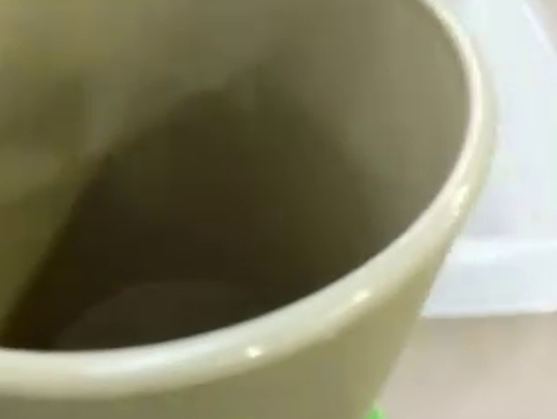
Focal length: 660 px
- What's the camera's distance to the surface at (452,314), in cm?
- 33 cm.
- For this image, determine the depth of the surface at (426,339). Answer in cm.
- 32 cm.
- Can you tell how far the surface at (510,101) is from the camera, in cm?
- 43 cm.
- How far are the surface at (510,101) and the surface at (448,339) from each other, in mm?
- 186 mm.
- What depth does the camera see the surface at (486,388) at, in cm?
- 30 cm.
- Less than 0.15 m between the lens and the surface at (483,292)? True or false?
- False.
